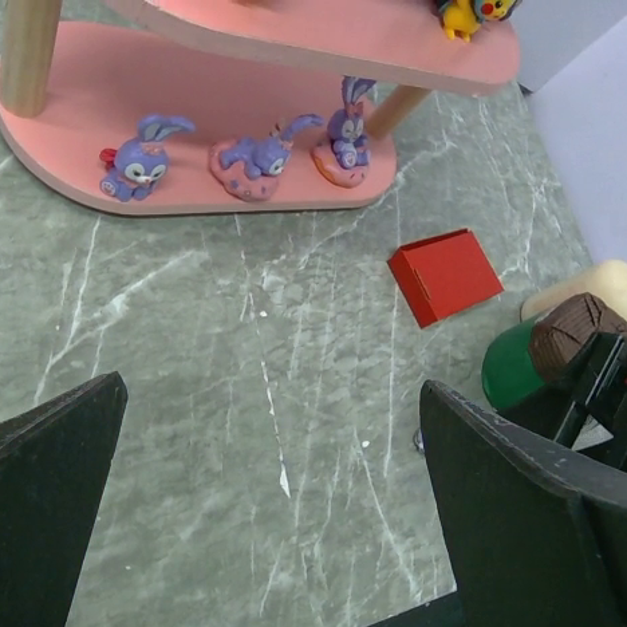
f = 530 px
How far must I push the gripper forward so the fingertips line up with the green cylinder (inches)? Digits only.
8.4
Give me the fingertip distance to the red box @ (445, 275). (in inches) Digits only.
17.5
to reach the toy @ (135, 166) do the jaws go right? Reply YES or NO.
NO
Need depth of the toy @ (135, 166) from the camera. (in inches) Digits only.
14.0
How far does the arm still need to advance before the fingertips are even with the bottom board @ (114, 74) (inches)? Digits only.
13.8
Find the left/right offset of the bottom board relative to the tips of the gripper. (in inches) Digits only. Use signs: + is right.
-5.7
